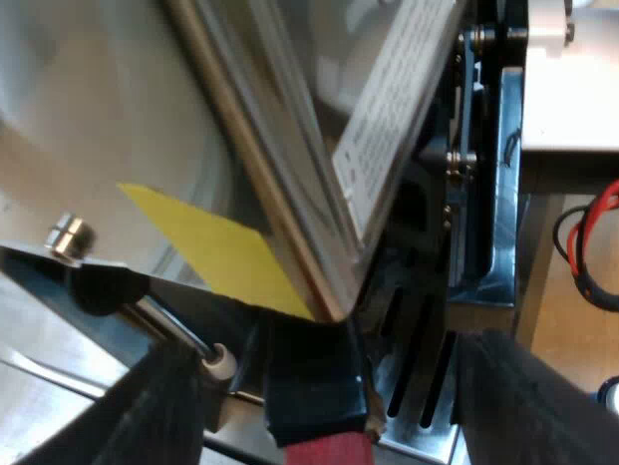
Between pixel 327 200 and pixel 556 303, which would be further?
pixel 556 303

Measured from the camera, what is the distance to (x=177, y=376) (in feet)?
0.344

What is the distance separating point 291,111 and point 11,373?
12.58 inches

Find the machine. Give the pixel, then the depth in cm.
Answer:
(267, 172), 8.4 cm

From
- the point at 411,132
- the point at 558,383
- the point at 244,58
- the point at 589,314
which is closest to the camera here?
the point at 244,58

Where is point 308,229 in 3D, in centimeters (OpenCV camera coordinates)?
(0.0, -0.1, 9.5)

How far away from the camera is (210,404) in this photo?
0.944 feet

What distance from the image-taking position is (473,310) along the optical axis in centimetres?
15.9

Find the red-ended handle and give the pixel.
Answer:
(322,416)

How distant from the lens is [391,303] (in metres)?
0.301

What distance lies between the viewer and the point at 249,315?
11.93 inches

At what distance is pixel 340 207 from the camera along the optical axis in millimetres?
101

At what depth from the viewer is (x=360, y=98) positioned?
3.97 inches

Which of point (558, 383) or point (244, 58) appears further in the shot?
point (558, 383)

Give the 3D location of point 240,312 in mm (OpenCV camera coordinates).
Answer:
(-34, 39, 294)

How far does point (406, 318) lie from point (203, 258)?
0.194 m

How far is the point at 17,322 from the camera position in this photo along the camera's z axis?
356 millimetres

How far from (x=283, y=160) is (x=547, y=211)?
259 mm

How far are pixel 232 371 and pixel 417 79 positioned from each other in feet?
0.621
